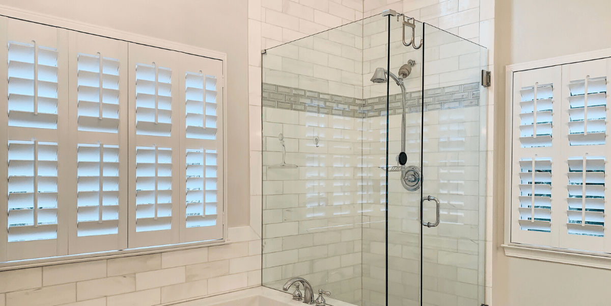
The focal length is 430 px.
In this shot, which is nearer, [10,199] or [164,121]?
[10,199]

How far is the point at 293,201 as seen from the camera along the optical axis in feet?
8.30

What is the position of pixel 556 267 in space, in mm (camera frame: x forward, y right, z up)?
(2426, 1416, -645)

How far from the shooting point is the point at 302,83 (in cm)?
249

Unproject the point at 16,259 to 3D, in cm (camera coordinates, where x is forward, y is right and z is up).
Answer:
(181, -122, -45)

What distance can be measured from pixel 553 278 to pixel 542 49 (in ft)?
4.31

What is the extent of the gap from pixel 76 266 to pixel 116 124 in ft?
2.26

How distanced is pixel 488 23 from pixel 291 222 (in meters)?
1.72

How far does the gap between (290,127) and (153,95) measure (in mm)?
788

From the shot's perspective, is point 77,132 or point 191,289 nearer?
point 77,132

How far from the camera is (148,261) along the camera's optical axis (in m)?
2.22

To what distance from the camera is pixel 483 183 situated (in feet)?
8.63

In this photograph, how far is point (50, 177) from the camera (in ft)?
6.18

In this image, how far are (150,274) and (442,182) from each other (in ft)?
5.32

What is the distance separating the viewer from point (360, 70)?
2139 mm

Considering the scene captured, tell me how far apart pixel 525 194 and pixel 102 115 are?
7.66ft

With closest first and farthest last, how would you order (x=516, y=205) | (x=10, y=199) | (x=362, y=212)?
(x=10, y=199)
(x=362, y=212)
(x=516, y=205)

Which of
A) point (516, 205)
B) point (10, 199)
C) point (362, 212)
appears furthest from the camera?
point (516, 205)

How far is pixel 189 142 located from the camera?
2.33 metres

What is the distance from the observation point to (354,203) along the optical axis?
2.21 m

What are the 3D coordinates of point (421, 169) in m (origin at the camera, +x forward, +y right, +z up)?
(2.16, 0.58, -0.08)

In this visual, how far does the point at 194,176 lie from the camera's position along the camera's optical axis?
92.3 inches
